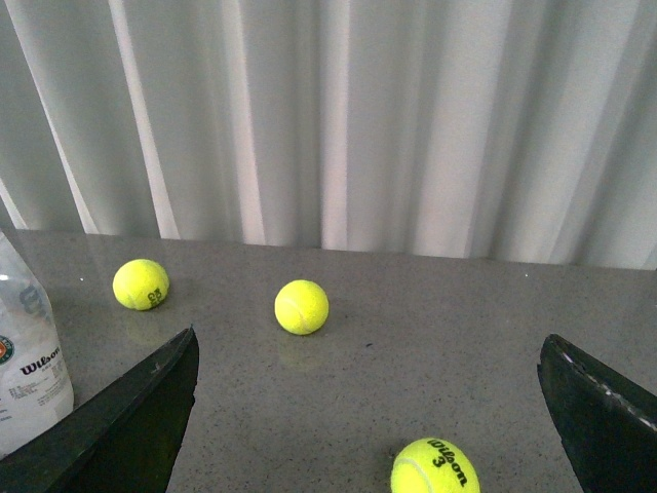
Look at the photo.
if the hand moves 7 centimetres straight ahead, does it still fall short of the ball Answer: Yep.
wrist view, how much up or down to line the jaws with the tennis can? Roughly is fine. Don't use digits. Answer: Down: seventeen centimetres.
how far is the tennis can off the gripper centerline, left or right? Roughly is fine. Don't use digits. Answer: Left: twenty-six centimetres.
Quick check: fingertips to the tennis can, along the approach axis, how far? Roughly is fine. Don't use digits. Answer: Seventeen centimetres.
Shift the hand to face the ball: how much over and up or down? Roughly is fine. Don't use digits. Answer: Right: seven centimetres, down: twenty-two centimetres.
